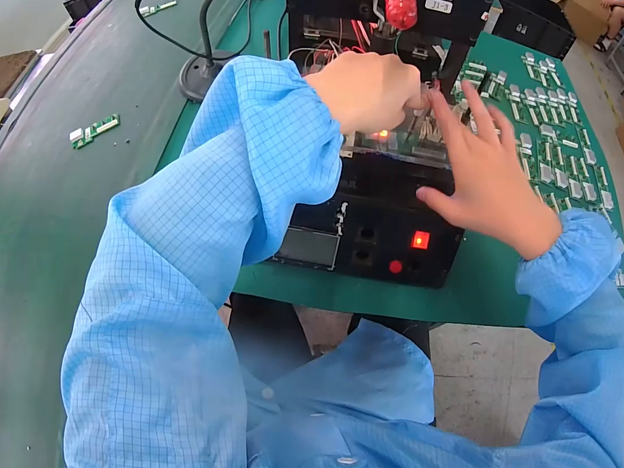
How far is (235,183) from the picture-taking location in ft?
0.698

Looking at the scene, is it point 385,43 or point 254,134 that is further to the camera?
point 385,43

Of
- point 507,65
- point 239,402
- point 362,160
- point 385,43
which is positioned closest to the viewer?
point 239,402

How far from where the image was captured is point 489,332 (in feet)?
3.739

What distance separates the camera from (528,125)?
21.10 inches

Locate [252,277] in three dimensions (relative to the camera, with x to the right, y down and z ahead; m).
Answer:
(-0.072, 0.053, 0.412)

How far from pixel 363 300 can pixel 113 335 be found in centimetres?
28.5

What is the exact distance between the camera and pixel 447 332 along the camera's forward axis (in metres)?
1.148

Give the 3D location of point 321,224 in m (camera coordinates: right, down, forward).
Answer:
(0.010, -0.011, 0.384)

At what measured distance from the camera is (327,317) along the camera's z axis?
111.7 cm

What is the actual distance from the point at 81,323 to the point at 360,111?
0.250m

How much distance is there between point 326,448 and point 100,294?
258mm

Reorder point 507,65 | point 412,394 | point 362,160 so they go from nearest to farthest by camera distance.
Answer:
point 362,160, point 412,394, point 507,65

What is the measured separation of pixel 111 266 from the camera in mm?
198

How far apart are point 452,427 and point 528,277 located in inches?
39.26

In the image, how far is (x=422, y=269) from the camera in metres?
0.404

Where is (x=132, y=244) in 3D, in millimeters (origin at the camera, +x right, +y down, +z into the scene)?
(-113, 7, 199)

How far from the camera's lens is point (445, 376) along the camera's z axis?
107.0cm

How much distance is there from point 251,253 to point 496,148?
0.241 meters

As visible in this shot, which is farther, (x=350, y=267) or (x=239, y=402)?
(x=350, y=267)

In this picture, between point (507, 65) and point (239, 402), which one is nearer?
point (239, 402)

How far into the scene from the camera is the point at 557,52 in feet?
4.086

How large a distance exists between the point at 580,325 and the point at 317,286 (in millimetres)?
297
